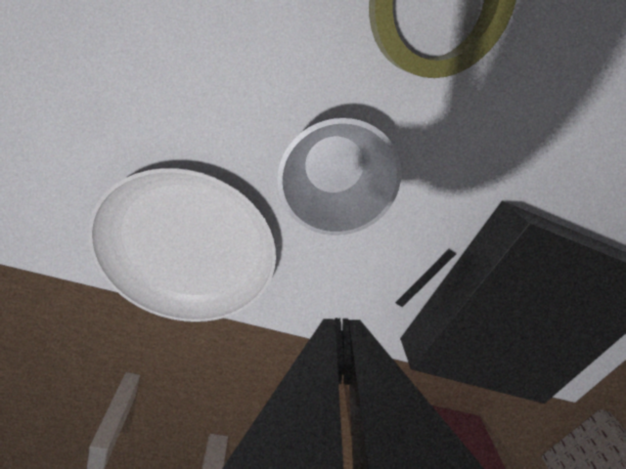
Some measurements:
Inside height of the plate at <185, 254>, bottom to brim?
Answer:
2 centimeters.
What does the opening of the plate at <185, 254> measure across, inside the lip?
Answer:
17 centimeters.
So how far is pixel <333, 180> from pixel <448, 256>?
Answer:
16 centimeters.
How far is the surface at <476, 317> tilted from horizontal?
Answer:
0°.
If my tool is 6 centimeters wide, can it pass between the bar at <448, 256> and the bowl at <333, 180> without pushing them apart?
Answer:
Yes.
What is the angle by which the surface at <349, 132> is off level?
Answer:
62°.
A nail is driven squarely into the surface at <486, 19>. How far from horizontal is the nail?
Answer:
1°.
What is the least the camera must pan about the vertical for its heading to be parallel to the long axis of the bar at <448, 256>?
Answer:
39°.
